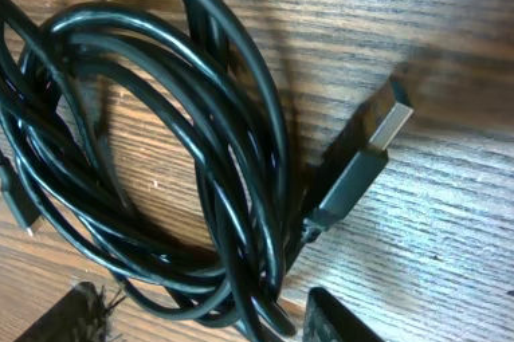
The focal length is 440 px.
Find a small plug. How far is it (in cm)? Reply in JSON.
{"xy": [356, 153], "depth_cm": 9.8}
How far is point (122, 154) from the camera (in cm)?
16.1
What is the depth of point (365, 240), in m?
0.126
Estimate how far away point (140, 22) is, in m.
0.108
